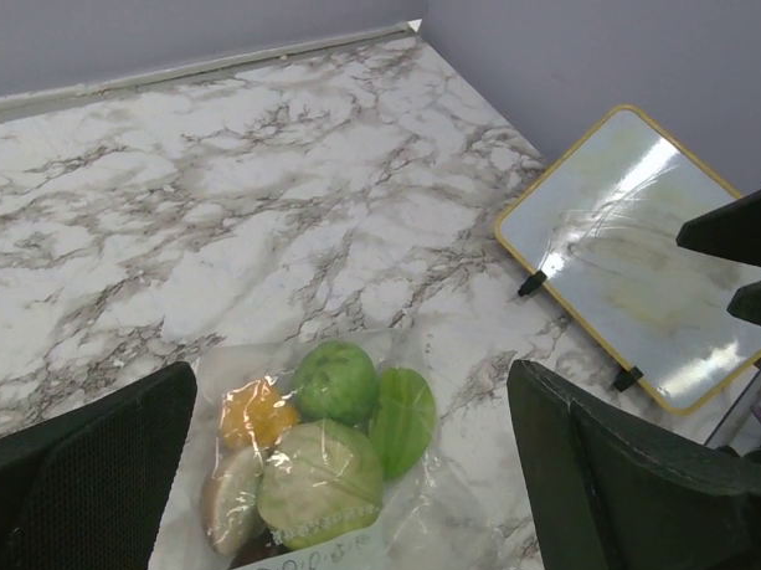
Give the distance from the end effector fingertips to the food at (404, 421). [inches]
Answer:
12.3in
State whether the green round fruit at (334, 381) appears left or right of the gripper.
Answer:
left
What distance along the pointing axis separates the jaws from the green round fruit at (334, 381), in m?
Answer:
0.149m
